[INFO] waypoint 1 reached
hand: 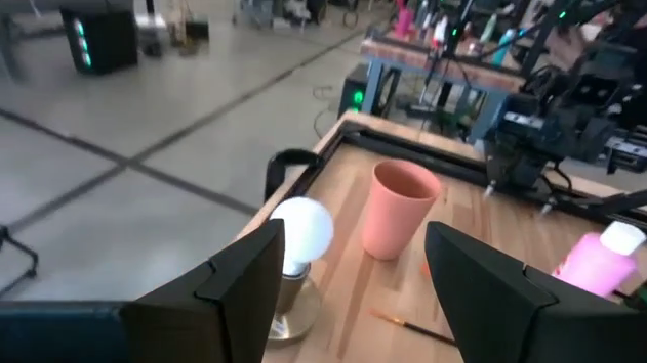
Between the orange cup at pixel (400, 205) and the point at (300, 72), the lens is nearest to the orange cup at pixel (400, 205).
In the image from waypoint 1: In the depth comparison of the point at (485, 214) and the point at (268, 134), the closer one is the point at (485, 214).
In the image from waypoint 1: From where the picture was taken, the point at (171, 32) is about 383 cm away.
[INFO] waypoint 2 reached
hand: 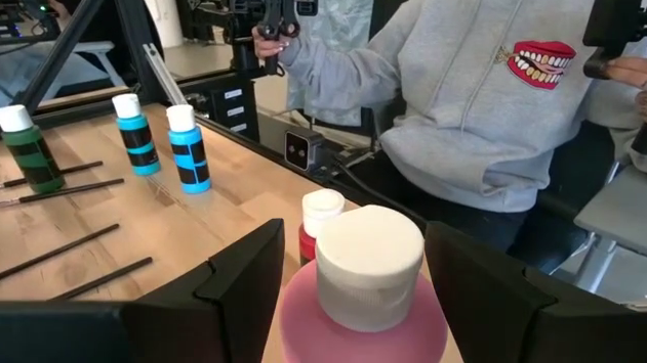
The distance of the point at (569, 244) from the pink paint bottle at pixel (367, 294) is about 85 cm.
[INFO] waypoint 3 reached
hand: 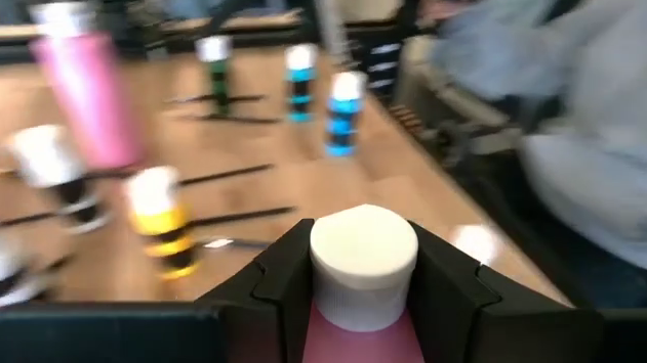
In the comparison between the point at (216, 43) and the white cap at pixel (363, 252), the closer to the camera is the white cap at pixel (363, 252).
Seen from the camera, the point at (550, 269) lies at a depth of 32 cm.
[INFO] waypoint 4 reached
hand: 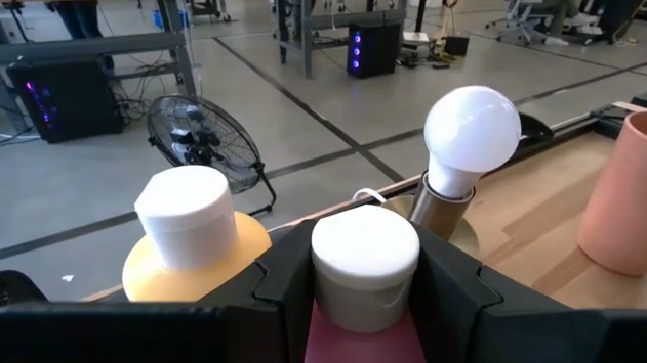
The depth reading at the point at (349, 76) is 337 cm.
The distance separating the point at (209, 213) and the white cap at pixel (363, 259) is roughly 5 cm.
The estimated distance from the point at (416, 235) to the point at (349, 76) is 347 cm.
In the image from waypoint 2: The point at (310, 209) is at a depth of 20 cm.
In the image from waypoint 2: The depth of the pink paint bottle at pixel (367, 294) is 8 cm.
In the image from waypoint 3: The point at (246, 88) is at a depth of 54 cm.
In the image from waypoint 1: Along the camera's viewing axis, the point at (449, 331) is 38 cm out.
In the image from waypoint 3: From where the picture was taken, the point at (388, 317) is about 8 cm away.
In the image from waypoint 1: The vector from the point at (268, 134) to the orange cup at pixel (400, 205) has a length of 217 cm.
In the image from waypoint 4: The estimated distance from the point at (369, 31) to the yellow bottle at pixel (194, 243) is 335 cm.
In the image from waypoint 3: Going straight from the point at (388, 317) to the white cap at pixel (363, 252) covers 2 cm.
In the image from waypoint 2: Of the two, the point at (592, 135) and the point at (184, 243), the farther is the point at (592, 135).
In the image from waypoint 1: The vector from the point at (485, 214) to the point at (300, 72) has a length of 348 cm.
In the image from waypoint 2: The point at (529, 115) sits 53 cm from the camera.
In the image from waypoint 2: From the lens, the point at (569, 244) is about 73 cm away.
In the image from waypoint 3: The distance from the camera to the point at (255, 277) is 7 cm.
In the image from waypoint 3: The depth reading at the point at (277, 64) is 62 cm.
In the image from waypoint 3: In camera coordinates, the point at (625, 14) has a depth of 57 cm.
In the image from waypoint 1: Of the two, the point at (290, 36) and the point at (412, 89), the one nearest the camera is the point at (412, 89).
